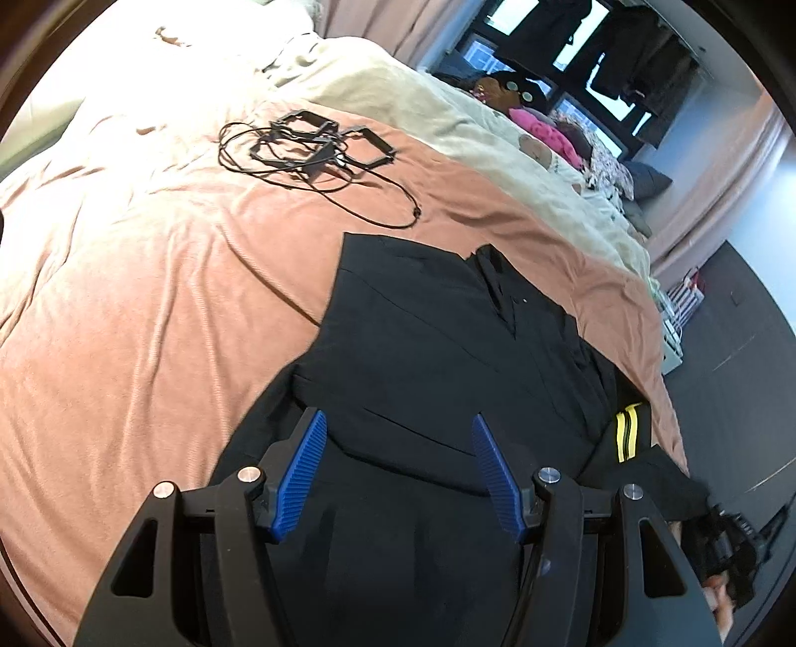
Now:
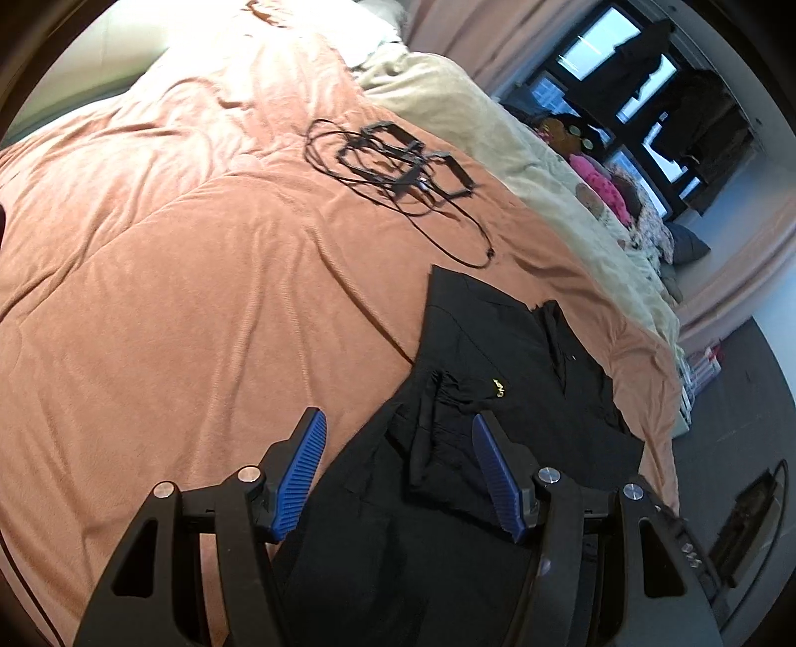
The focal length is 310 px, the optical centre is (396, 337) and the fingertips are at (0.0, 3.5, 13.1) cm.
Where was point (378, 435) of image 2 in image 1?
[275, 398]
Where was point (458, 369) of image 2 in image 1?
[373, 325]
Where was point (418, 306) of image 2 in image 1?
[330, 273]
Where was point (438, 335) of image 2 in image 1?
[346, 296]
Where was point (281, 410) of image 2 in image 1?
[191, 391]
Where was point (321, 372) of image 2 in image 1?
[228, 350]
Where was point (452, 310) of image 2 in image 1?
[362, 270]
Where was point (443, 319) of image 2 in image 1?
[351, 280]
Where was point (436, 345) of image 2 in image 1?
[344, 306]
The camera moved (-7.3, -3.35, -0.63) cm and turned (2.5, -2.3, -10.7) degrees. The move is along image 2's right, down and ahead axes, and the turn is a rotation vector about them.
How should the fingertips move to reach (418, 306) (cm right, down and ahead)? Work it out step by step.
In image 1: (330, 273)
Lens distortion: small
Without the rotation = (330, 273) rotated by (-2.5, 2.3, 10.7) degrees = (355, 278)
Disparity in x = 355 − 418 = -63 px
Pixels from centre = 355 − 396 = -41 px
Depth = (focal length × move right − pixels from centre × move ahead) ÷ disparity = (310 × (-7.3) − (-41) × (-0.63)) ÷ (-63) = (-2263 − 25.83) ÷ (-63) = -2288.83 ÷ (-63) = 36.3 cm
Right of the camera = (x − centre x) × depth ÷ focal length = (418 − 396) × 36.3 ÷ 310 = 2.6 cm
Down from the camera = (y − centre y) × depth ÷ focal length = (306 − 337) × 36.3 ÷ 310 = -3.6 cm
From the fingertips = (right, down, depth) − fingertips = (2.6, -3.6, 36.3) − (0.0, 3.5, 13.1) = (2.6, -7.1, 23.2) cm
If I closed now, would that point be between the fingertips? no
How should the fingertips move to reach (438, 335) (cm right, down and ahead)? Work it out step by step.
In image 1: (346, 296)
Lens distortion: small
Without the rotation = (346, 296) rotated by (-2.5, 2.3, 10.7) degrees = (366, 302)
Disparity in x = 366 − 438 = -72 px
Pixels from centre = 366 − 396 = -30 px
Depth = (focal length × move right − pixels from centre × move ahead) ÷ disparity = (310 × (-7.3) − (-30) × (-0.63)) ÷ (-72) = (-2263 − 18.9) ÷ (-72) = -2281.9 ÷ (-72) = 31.7 cm
Right of the camera = (x − centre x) × depth ÷ focal length = (438 − 396) × 31.7 ÷ 310 = 4.3 cm
Down from the camera = (y − centre y) × depth ÷ focal length = (335 − 337) × 31.7 ÷ 310 = -0.2 cm
From the fingertips = (right, down, depth) − fingertips = (4.3, -0.2, 31.7) − (0.0, 3.5, 13.1) = (4.3, -3.7, 18.6) cm
If I closed now, would that point be between the fingertips? no
